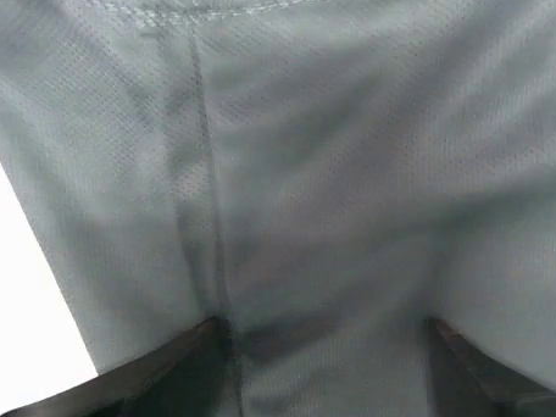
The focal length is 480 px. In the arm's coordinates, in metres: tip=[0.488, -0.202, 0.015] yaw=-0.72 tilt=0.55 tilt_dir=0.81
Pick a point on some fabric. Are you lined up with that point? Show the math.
Fabric: pixel (326, 163)
Spot straight below the gripper: (322, 329)
Offset right in the picture ~ 0.002 m
Offset up in the picture ~ 0.051 m
Picture right, in the arm's axes = (cos(yaw), sin(yaw)) = (cos(-0.72), sin(-0.72)) = (0.752, -0.659)
Picture up, in the arm's axes = (-sin(yaw), cos(yaw)) = (0.659, 0.752)
Move = offset right * picture right + offset up * picture up = 0.002 * (0.752, -0.659) + 0.051 * (0.659, 0.752) = (0.035, 0.037) m
Target = tip + move = (0.488, -0.202) + (0.035, 0.037) = (0.523, -0.165) m
Distance to move = sqrt(0.035**2 + 0.037**2) = 0.051 m
Lined up (within 0.02 m)? 0.051 >= 0.02, so no
